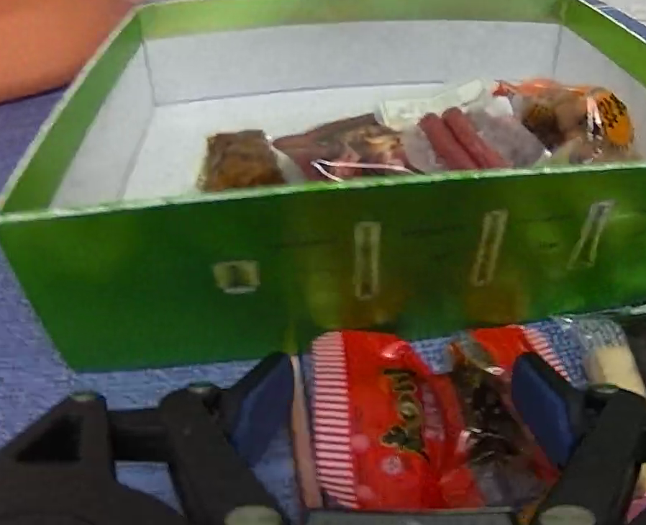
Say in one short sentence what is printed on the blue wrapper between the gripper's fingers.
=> The wrapper between the gripper's fingers is red, not blue, and it has dark lettering and white stripes along its edge.
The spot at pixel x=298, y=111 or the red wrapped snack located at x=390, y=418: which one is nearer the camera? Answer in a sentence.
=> The red wrapped snack located at x=390, y=418 is in front.
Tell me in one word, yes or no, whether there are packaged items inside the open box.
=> Yes
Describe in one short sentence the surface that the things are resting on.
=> The things are resting on a blue surface that looks like cloth.
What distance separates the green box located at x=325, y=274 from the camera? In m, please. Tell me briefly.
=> Around 0.153 m.
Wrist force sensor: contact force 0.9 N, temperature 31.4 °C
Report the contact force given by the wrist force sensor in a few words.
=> The contact force is 0.9 N.
